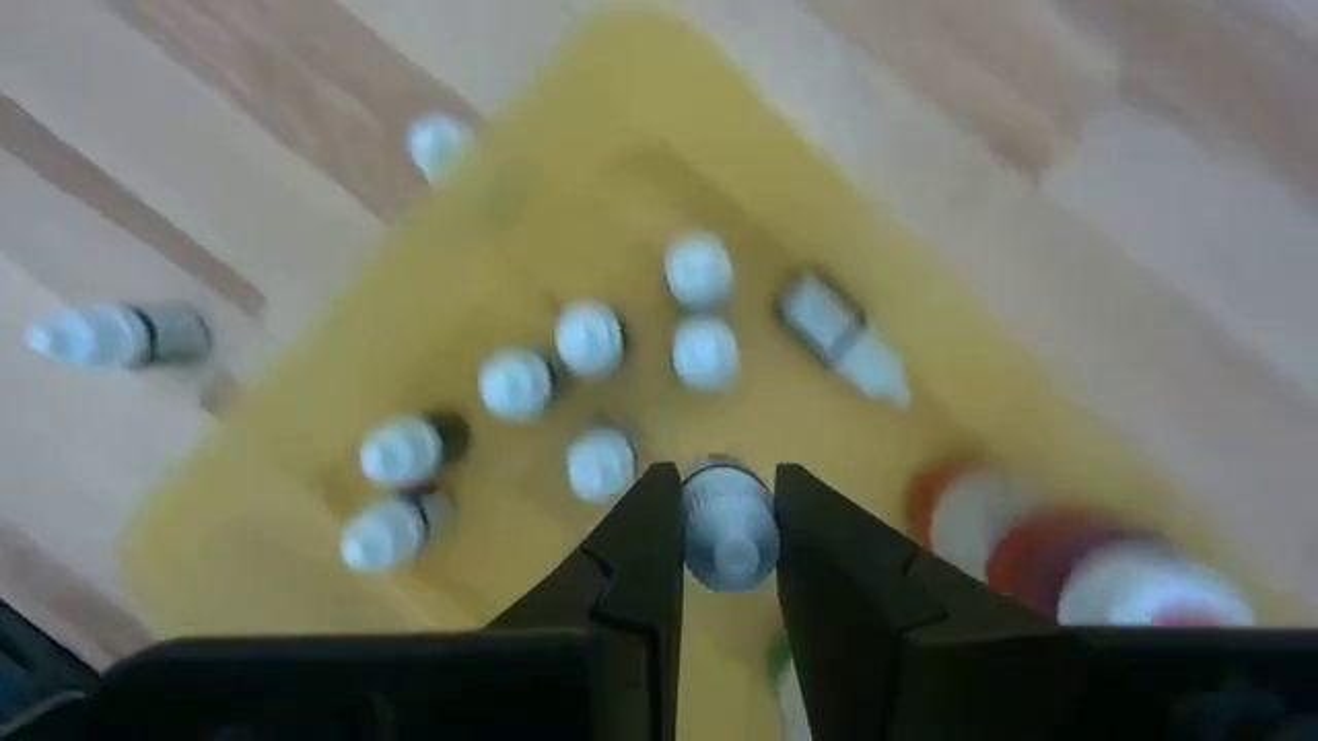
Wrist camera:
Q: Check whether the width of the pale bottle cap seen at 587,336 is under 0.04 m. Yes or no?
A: Yes
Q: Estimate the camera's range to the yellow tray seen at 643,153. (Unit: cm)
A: The camera is 21.0 cm from the yellow tray seen at 643,153.
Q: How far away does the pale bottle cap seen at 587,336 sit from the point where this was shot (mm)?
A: Estimated at 172 mm.
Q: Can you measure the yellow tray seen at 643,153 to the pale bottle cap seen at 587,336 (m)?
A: Around 0.072 m.
